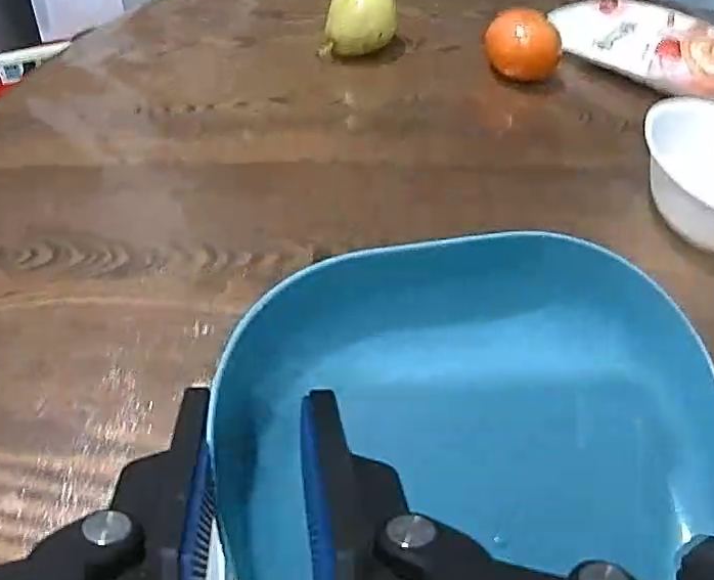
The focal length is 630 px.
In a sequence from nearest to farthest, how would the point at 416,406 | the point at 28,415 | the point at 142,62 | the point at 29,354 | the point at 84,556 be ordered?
the point at 84,556 → the point at 416,406 → the point at 28,415 → the point at 29,354 → the point at 142,62

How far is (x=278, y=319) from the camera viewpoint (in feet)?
0.444

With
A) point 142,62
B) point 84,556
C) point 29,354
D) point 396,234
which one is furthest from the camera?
point 142,62

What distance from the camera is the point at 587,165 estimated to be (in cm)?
39.6

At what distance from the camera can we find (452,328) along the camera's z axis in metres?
0.156

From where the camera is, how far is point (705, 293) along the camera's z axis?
1.060 feet

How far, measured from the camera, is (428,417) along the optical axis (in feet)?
0.479

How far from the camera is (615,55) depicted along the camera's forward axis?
464 millimetres

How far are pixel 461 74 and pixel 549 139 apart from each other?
0.100 meters

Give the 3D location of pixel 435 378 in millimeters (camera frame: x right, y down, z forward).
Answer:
(19, 22, 151)

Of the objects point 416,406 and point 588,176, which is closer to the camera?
point 416,406

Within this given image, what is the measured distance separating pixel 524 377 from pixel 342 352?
0.048 meters

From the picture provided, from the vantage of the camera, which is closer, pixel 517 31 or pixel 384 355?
pixel 384 355

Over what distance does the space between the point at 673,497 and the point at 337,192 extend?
10.60 inches

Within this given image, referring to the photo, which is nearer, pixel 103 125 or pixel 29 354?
pixel 29 354

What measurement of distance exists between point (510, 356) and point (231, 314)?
0.179 m

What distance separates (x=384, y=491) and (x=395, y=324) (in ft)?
0.198

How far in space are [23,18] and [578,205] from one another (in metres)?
1.408

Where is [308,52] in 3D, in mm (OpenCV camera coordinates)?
(-37, -195, 490)

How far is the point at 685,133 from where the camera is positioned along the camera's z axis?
37.0 centimetres

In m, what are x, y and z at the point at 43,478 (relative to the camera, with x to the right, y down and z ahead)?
(-0.132, 0.084, 0.238)

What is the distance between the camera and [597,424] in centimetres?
15.4

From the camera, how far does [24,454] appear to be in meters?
0.244
